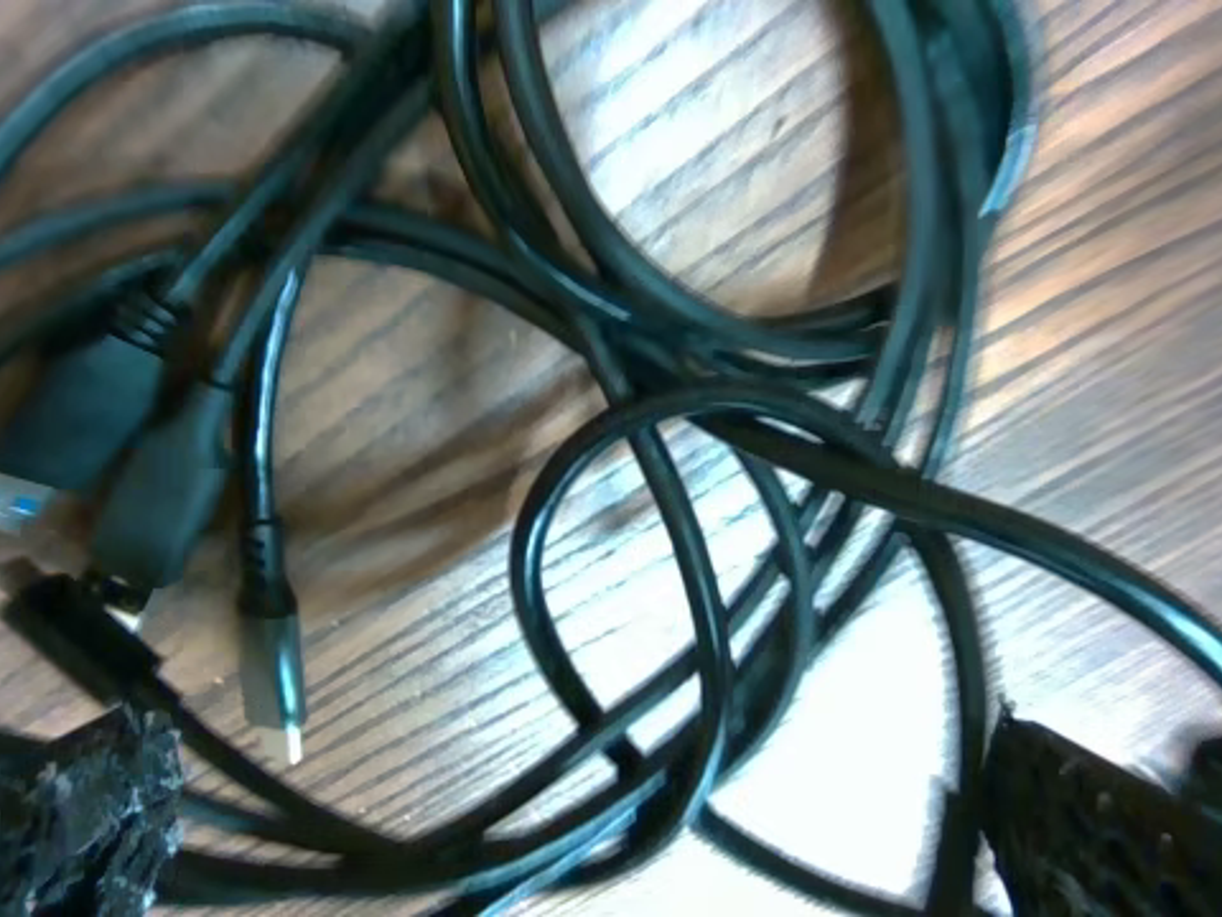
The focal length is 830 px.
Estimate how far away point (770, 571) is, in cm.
16.1
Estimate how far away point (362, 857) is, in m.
0.16
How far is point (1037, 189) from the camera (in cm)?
14.3
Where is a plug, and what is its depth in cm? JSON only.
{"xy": [174, 472], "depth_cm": 12.8}
